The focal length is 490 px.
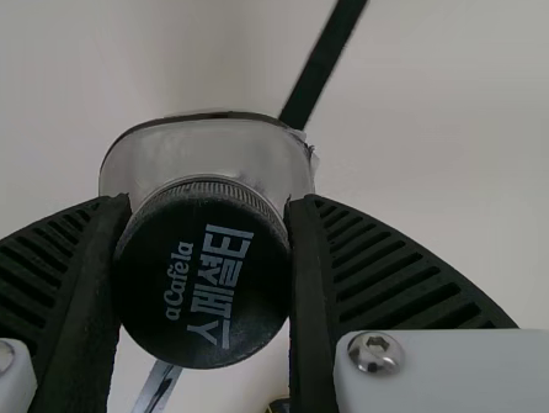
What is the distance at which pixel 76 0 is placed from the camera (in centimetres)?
27.7

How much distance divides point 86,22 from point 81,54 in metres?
0.020

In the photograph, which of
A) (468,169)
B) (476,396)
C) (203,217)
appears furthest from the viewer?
(468,169)

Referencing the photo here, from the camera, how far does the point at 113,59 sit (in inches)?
11.26

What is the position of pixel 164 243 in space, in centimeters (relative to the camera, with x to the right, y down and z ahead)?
(-2.2, 0.7, 9.6)

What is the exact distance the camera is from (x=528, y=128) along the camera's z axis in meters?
0.344

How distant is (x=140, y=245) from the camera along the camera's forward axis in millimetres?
97

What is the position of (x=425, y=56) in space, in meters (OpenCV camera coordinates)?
(0.100, -0.100, 0.323)

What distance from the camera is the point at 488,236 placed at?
1.145ft

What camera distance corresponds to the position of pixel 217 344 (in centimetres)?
10.5

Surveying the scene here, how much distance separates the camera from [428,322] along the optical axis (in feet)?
0.256

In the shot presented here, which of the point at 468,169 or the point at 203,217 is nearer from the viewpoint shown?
the point at 203,217

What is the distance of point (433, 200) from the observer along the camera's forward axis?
1.108 ft

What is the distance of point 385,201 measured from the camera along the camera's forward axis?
33.1 centimetres

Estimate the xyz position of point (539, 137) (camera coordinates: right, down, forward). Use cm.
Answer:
(18.6, -4.9, 34.7)

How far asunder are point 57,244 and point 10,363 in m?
0.038

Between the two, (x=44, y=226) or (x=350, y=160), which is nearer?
(x=44, y=226)

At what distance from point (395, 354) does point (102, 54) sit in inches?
10.81

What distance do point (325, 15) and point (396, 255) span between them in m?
0.251

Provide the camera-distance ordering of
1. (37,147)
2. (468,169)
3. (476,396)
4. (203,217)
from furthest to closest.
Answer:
(468,169) > (37,147) > (203,217) > (476,396)

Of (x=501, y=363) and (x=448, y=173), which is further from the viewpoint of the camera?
(x=448, y=173)

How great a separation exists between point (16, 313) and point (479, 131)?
32.5 centimetres

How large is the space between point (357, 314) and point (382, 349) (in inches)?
0.58
